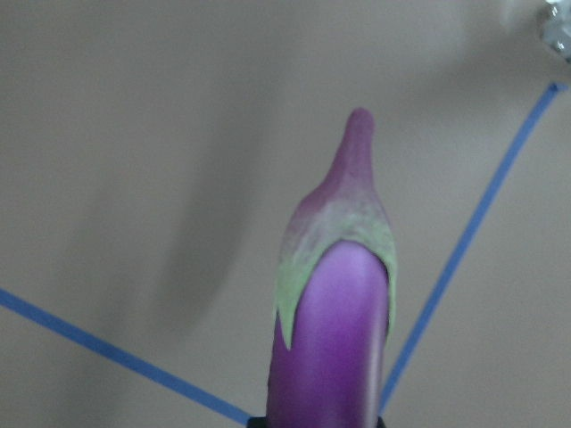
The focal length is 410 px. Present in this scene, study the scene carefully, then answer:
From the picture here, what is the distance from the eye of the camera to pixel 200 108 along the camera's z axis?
295 mm

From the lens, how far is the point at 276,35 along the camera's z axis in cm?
30.0

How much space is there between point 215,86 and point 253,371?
212mm

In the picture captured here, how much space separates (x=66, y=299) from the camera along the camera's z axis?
0.287 meters

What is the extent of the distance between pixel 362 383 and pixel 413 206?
9.14 inches

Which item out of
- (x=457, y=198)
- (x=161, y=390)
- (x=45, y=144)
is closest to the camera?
(x=45, y=144)

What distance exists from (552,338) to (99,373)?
364 millimetres

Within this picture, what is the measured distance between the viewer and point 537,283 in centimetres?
34.5

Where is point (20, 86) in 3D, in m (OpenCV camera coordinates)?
(-0.177, -0.086, 0.275)

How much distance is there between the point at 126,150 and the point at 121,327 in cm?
12.6

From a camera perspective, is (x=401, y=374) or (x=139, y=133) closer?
(x=139, y=133)

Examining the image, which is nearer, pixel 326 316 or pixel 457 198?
pixel 326 316

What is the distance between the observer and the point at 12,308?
28.5 cm

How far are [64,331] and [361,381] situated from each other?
25.4 centimetres

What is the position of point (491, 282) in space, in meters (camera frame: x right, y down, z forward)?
(0.168, 0.054, 0.338)

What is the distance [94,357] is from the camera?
0.295 meters

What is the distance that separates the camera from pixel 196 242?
0.299 metres

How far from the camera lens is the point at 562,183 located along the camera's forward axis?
343mm

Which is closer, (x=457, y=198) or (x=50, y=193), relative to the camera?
(x=50, y=193)

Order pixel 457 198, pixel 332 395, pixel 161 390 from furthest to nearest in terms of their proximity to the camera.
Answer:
1. pixel 457 198
2. pixel 161 390
3. pixel 332 395

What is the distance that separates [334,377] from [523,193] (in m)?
0.298

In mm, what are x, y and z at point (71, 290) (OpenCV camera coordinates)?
(-149, 52, 288)

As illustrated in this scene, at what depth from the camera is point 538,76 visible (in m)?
0.333
